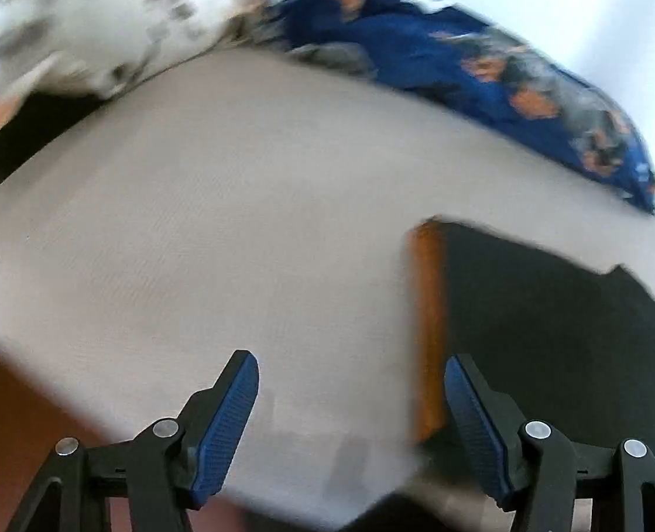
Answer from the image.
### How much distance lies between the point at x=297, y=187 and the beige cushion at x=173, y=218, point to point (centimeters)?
10 cm

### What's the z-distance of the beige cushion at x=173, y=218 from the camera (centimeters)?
22 cm

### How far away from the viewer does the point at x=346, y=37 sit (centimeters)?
45 cm

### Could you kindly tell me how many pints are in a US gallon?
Eight pints.

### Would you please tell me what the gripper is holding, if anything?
Nothing appears to be held.

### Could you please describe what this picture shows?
Two black gripper fingers with blue pads reach over a beige, cushion-like surface, with a dark item edged in orange-brown on the right and patterned fabrics at the top.

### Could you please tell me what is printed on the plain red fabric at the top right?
The fabric at the top right is actually blue, with an orange and grey pattern.

